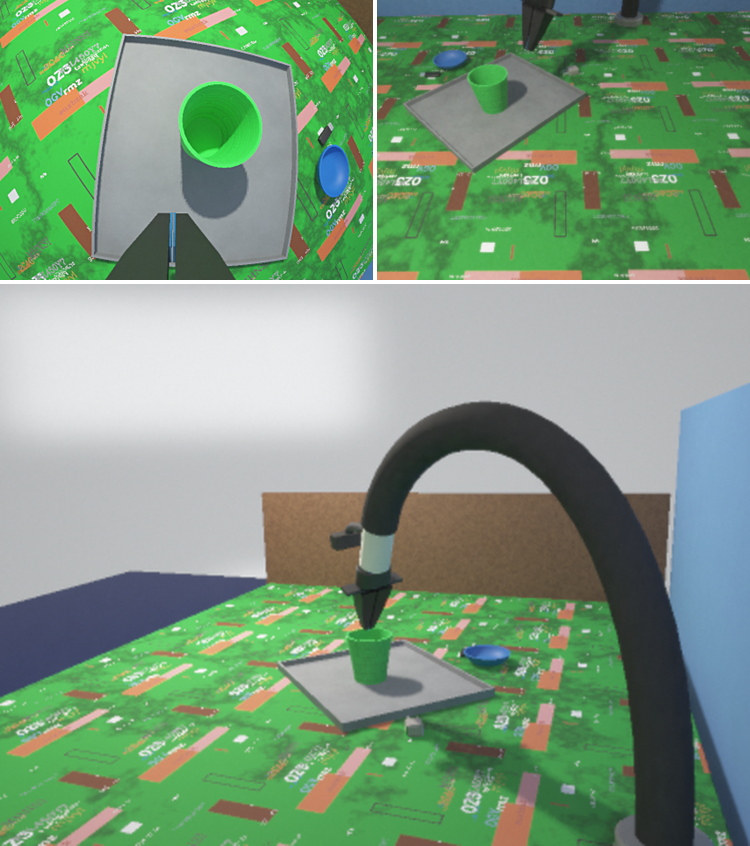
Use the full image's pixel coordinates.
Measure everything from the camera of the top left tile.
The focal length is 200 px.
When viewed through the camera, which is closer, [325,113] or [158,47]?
[158,47]

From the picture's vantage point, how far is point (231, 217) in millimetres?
240

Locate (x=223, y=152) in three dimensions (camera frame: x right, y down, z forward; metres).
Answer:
(0.042, 0.014, 0.227)

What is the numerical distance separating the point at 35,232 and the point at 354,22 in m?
0.918

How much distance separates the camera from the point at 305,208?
0.863 feet

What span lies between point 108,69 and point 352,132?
1.485 feet

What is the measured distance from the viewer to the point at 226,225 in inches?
9.35

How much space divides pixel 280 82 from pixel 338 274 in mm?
391

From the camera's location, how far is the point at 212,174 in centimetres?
24.6

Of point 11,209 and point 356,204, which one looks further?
point 356,204

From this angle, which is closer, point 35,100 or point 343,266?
point 35,100

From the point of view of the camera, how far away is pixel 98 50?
9.98 inches

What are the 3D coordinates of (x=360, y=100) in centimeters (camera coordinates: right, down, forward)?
(39.6, -9.0, 33.0)

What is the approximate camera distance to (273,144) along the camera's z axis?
26.7 cm

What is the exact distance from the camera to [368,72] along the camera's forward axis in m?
0.362

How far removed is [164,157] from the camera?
9.45 inches

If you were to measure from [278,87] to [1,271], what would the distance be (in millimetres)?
536
